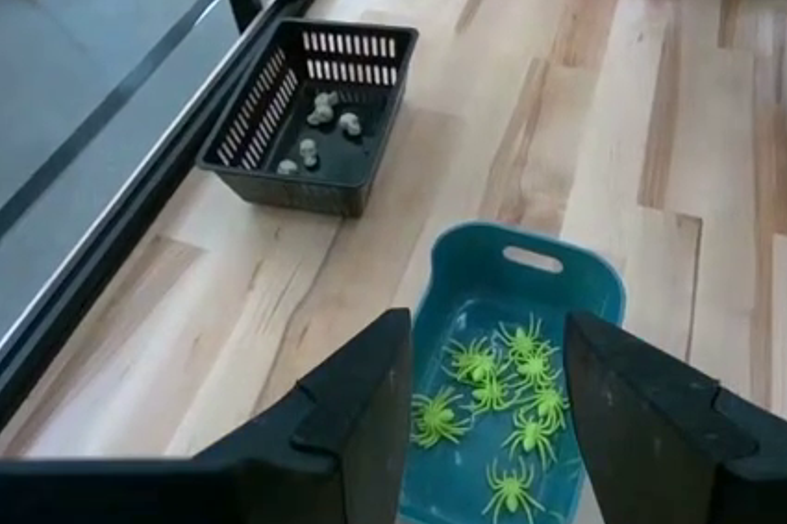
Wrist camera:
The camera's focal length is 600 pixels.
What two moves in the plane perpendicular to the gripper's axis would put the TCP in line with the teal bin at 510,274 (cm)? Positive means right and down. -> (3.2, 8.6)
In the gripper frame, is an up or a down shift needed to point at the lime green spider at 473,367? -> down
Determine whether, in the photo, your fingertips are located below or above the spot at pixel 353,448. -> above
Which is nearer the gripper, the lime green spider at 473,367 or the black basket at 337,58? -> lime green spider
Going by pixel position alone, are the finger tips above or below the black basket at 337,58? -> below
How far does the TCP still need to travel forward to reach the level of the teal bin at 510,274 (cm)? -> 22.1
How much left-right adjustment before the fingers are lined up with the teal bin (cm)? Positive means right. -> 3.2
